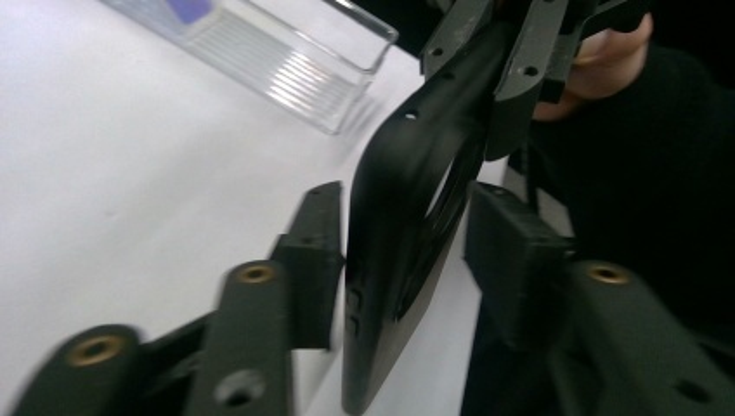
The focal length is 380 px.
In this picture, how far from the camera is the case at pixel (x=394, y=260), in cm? 8.8
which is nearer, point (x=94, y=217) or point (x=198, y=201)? point (x=94, y=217)
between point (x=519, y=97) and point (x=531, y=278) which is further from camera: point (x=519, y=97)
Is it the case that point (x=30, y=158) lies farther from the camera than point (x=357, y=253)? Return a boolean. True
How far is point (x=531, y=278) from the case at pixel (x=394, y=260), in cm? 2.9
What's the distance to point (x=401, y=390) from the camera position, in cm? 23.0
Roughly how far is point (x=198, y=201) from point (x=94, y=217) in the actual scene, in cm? 5.8
